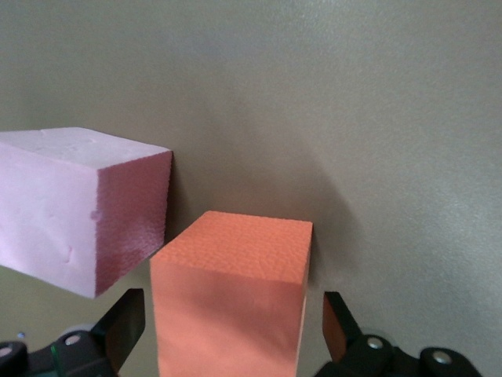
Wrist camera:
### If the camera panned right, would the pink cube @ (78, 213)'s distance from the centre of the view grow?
yes

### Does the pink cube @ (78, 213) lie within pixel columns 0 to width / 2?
yes

